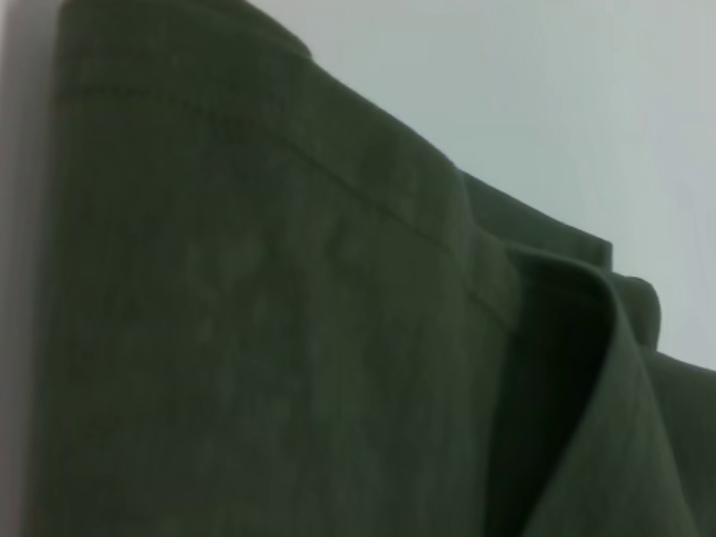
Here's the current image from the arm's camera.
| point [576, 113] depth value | 34.6 centimetres |
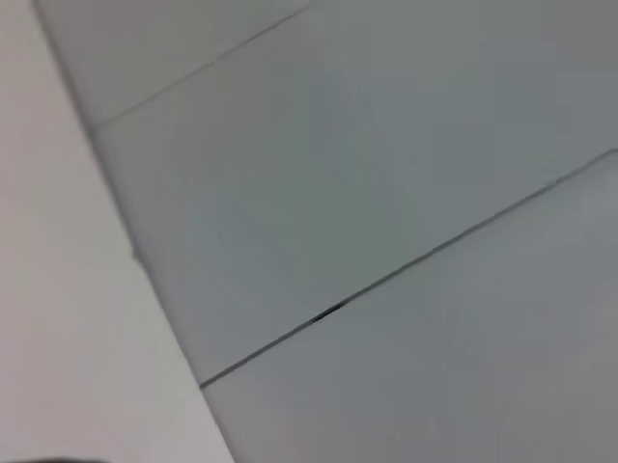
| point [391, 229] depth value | 68.7 centimetres |
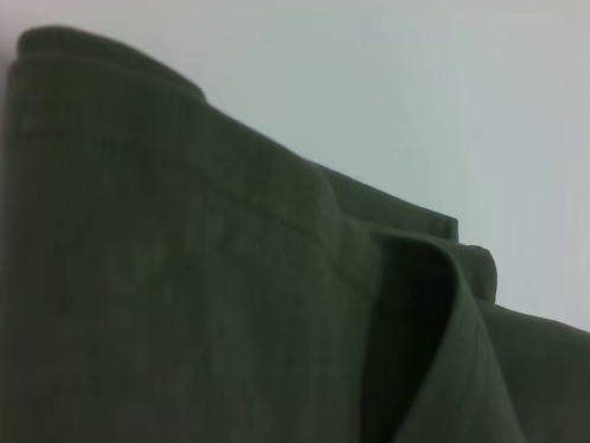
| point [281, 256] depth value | 18.0 centimetres |
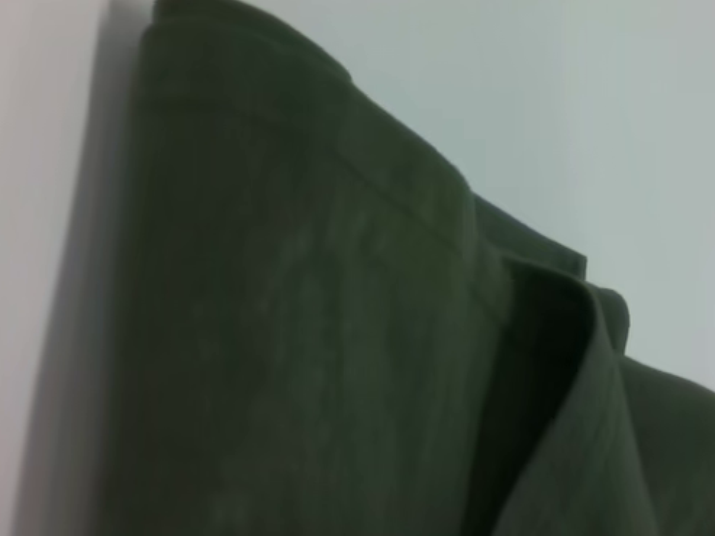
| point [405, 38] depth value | 28.0 centimetres |
